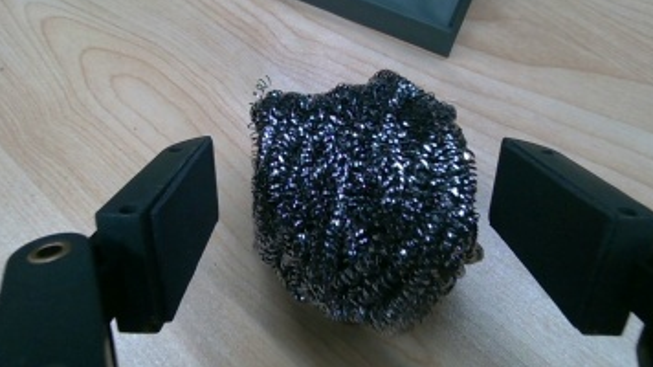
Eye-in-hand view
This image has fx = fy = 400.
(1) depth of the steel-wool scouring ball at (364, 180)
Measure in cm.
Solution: 8.6cm
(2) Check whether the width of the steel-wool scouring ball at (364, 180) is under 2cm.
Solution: Nope
